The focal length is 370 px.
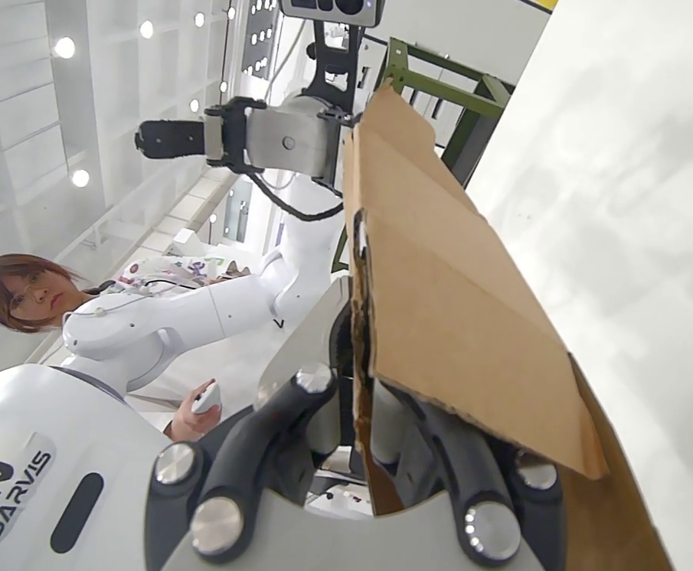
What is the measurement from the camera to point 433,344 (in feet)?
0.27

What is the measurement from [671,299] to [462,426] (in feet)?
0.83

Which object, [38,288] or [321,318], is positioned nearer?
[321,318]

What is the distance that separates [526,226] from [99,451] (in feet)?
1.73

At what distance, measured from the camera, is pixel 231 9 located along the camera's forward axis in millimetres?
5688

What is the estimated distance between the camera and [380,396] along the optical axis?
8.2cm

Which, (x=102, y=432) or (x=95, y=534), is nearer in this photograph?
(x=95, y=534)

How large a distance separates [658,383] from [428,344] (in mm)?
247

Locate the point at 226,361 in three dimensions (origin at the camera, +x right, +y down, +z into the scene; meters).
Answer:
(-0.289, 0.178, 0.885)

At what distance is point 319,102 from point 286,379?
228 millimetres

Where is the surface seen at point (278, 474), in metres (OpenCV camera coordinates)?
(-0.014, 0.037, 0.072)

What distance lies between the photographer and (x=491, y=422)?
0.245ft

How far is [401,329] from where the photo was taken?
0.263ft

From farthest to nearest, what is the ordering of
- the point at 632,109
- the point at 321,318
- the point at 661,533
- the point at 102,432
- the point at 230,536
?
1. the point at 102,432
2. the point at 632,109
3. the point at 661,533
4. the point at 321,318
5. the point at 230,536

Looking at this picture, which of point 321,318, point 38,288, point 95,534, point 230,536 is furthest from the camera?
point 38,288

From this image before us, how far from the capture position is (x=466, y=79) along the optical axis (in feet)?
3.43

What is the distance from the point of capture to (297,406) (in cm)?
7.8

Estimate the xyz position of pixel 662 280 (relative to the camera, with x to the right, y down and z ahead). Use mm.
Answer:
(226, -3, 235)

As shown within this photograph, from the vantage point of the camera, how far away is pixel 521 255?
0.42 meters

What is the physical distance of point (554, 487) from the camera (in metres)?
0.06

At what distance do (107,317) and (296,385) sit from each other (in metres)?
0.53

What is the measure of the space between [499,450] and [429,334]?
0.03 metres

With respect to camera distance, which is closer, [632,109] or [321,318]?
[321,318]
